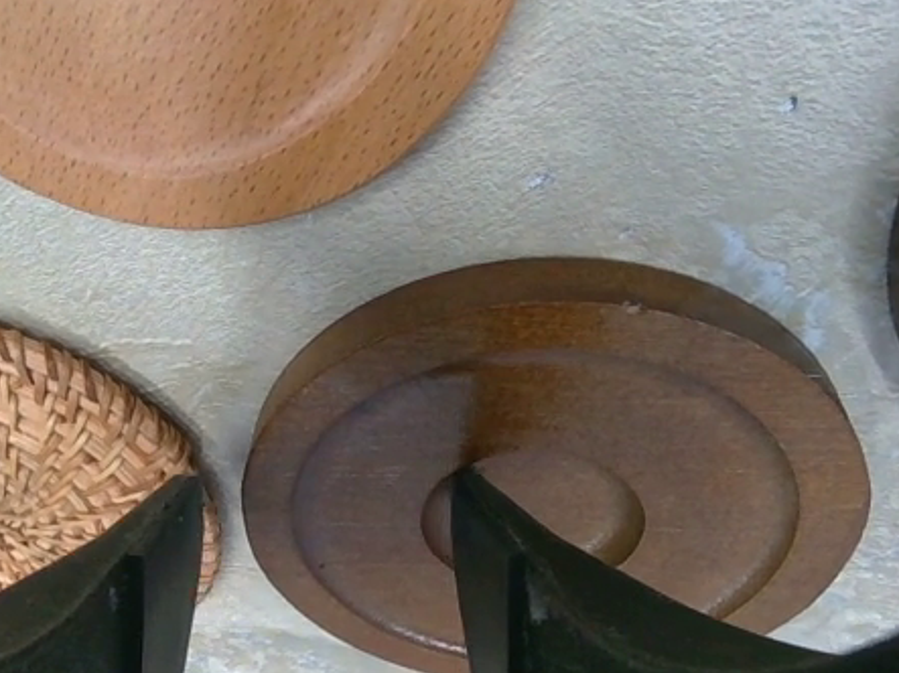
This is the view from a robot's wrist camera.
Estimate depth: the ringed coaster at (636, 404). About 4.9 in.
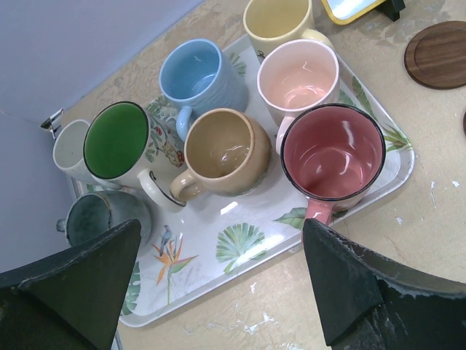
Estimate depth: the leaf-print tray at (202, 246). About 15.4 in.
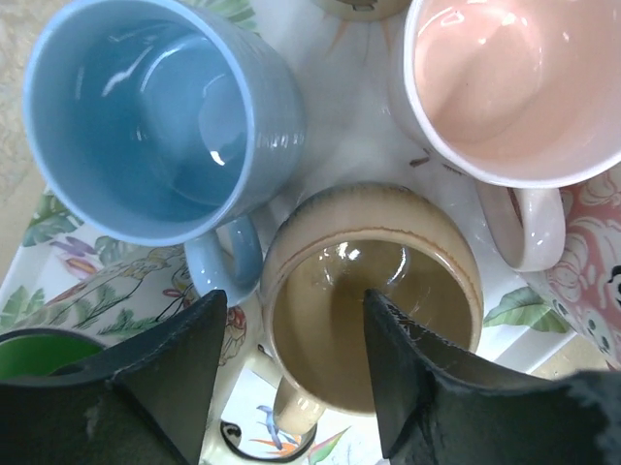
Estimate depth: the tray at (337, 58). About 7.9 in.
